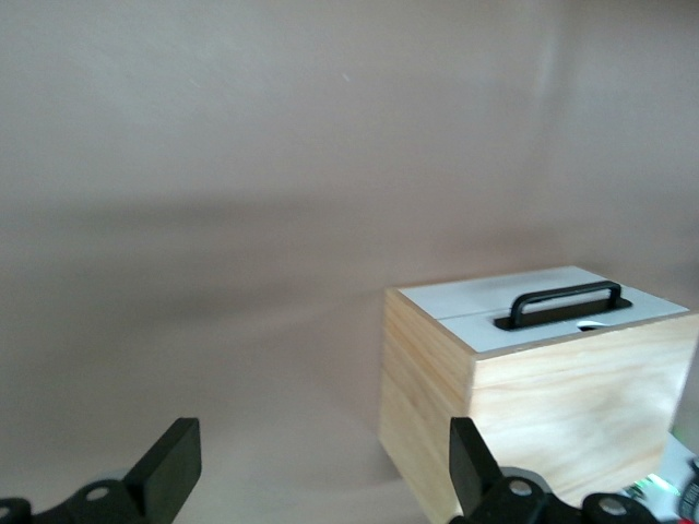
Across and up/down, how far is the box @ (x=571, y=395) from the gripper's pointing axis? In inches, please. Move the gripper 10.2 inches to the right and 4.4 inches down.
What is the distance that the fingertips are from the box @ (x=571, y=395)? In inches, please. About 16.3 inches from the box.
